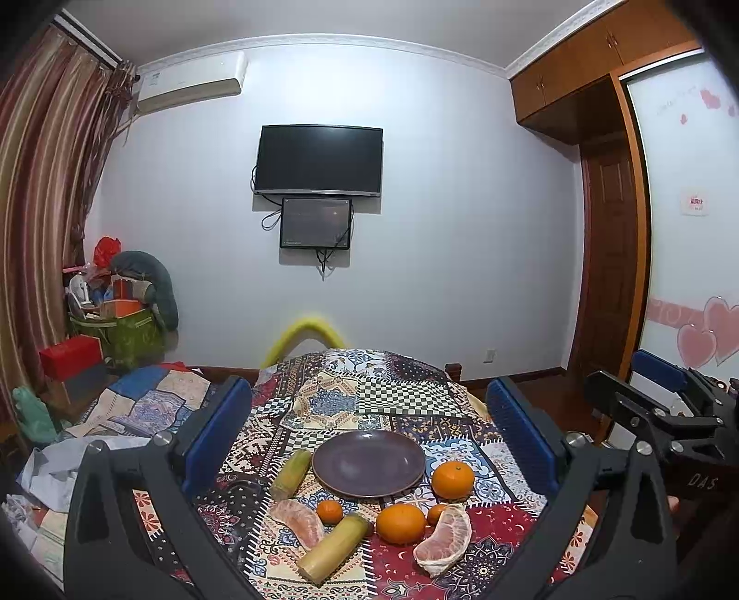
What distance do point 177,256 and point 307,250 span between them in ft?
2.770

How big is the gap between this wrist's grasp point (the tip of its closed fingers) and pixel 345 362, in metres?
0.721

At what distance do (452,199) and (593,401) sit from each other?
1.749 meters

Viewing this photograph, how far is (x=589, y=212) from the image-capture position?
1702mm

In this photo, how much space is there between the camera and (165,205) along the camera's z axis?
4.567 feet

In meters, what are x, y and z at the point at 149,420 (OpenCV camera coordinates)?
(-0.706, 0.394, 0.640)

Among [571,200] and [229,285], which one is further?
[571,200]

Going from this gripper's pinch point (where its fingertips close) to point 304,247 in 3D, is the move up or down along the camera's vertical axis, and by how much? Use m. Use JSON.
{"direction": "up", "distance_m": 0.313}

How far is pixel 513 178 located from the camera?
1.705 m

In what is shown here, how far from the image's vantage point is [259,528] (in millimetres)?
251

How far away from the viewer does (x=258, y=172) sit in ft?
4.597

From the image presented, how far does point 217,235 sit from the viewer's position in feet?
4.882

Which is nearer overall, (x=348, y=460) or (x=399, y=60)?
(x=348, y=460)

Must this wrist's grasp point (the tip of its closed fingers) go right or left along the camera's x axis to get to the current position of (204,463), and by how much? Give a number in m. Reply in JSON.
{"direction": "left", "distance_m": 0.053}

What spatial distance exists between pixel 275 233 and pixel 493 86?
1941 millimetres

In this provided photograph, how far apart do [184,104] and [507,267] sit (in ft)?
8.332

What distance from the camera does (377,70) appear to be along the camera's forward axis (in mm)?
1449

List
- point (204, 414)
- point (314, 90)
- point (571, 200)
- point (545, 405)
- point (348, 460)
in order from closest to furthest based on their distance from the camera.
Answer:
1. point (204, 414)
2. point (348, 460)
3. point (314, 90)
4. point (545, 405)
5. point (571, 200)

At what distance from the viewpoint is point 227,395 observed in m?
0.095

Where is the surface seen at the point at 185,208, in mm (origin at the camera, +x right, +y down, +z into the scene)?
(-1138, -548, 1424)

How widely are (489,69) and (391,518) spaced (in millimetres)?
2563

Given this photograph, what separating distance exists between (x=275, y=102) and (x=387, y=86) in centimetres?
73.1

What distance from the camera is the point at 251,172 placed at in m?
1.462

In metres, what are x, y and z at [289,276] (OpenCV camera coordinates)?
(-0.466, -0.124, 1.599)

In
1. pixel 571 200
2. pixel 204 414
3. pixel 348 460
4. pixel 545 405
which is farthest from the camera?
pixel 571 200

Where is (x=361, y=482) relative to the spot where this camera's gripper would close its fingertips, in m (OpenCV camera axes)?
(-0.014, 0.258, 0.251)

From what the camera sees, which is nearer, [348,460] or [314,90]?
[348,460]
